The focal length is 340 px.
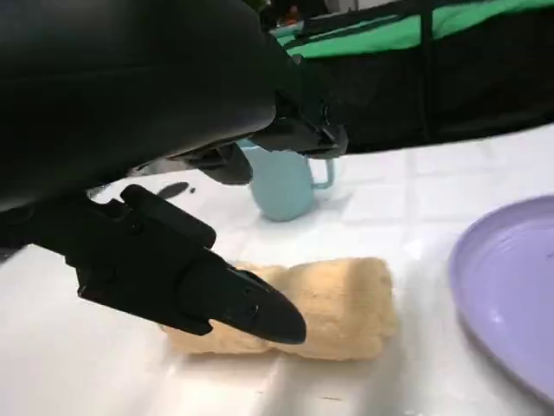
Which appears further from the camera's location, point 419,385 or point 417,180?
point 417,180

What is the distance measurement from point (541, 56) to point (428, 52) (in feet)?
0.653

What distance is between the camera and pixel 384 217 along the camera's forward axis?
35.2cm

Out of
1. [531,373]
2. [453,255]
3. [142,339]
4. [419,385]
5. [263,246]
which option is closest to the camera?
[531,373]

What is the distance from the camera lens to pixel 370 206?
1.240 ft

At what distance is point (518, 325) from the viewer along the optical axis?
203 mm

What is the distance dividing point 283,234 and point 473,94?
0.585 meters

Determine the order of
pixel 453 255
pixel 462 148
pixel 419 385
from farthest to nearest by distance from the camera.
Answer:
pixel 462 148 → pixel 453 255 → pixel 419 385

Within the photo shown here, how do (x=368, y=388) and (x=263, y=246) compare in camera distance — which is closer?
(x=368, y=388)

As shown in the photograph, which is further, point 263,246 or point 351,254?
point 263,246

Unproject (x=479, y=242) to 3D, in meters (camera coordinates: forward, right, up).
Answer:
(0.249, 0.145, -0.024)

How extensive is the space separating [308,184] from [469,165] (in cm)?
18.8

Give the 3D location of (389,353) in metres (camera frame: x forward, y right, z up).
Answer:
(0.221, 0.070, -0.094)

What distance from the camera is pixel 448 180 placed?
1.234 feet

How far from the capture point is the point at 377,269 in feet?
0.720

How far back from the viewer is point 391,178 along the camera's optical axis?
0.416 metres

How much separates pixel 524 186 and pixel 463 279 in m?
0.159

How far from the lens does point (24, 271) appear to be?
51.1 centimetres

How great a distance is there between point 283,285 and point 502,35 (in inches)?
27.95

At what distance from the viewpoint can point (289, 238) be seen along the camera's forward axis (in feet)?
1.223

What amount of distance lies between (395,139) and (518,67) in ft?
0.885

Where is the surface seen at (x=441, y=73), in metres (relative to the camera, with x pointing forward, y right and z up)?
(0.716, 0.337, 0.289)

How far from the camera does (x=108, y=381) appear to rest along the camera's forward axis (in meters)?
0.272
